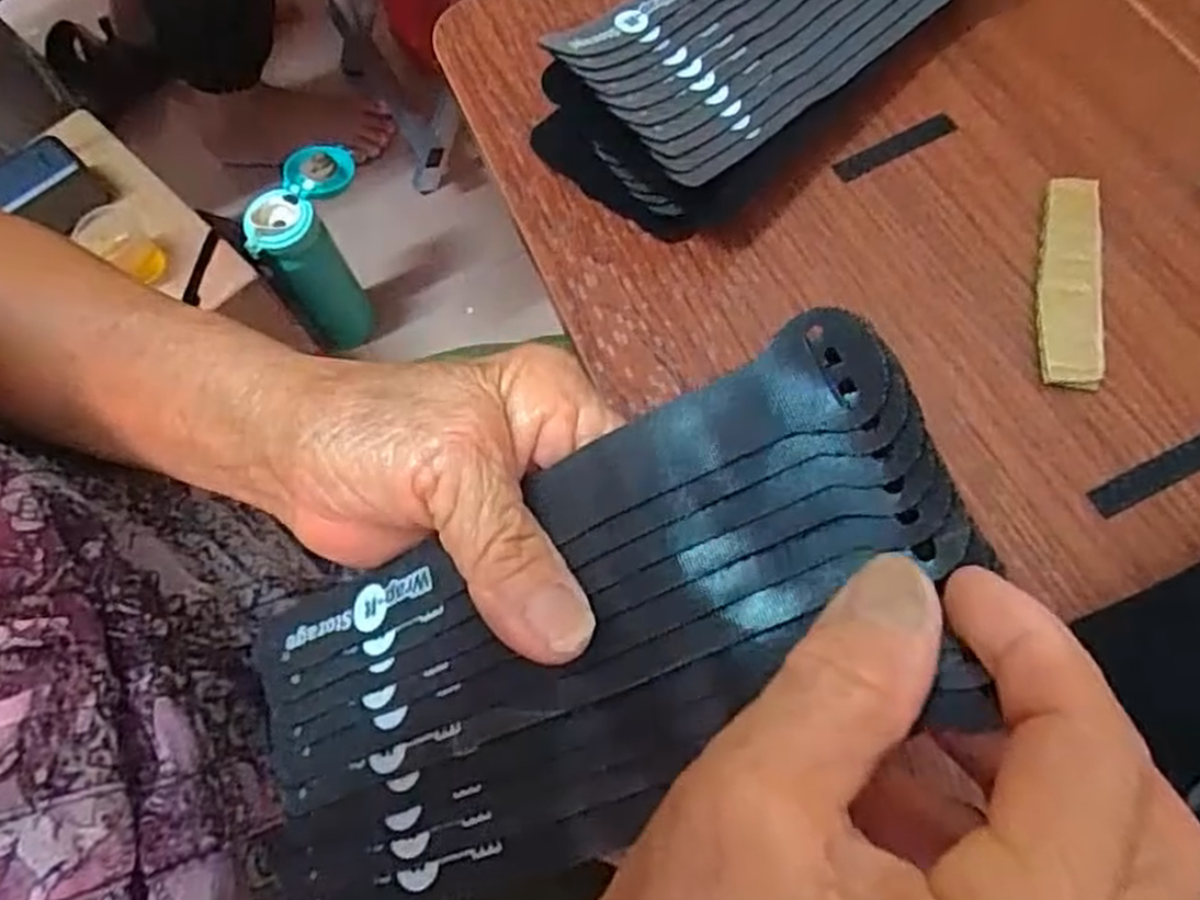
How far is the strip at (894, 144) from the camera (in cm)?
32.7
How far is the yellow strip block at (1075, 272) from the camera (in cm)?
29.3
